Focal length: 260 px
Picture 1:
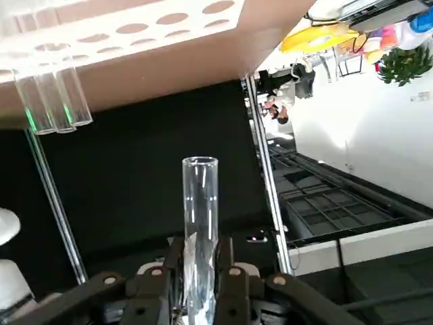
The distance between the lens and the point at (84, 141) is 4.6 ft.
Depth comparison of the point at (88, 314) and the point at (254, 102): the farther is the point at (254, 102).
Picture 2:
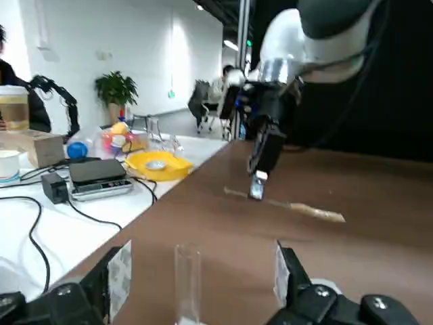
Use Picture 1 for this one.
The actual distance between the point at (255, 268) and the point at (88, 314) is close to 0.2 ft.
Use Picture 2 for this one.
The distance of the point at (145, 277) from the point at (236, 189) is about 1.3 ft.
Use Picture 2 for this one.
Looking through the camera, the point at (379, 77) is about 3.6 ft away.
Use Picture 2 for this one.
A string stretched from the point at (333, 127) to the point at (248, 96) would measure 2.8 ft.
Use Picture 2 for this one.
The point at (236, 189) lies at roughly 2.4 ft from the camera.
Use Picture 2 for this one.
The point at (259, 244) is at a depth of 1.6 ft.
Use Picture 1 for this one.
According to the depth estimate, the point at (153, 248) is 4.8 ft from the camera.
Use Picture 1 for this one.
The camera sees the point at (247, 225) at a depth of 4.8 ft.
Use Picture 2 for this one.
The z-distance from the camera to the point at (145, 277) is 1.3 ft.
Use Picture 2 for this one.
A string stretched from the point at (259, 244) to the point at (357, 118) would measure 3.1 ft.
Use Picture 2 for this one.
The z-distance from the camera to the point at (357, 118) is 3.9 ft.
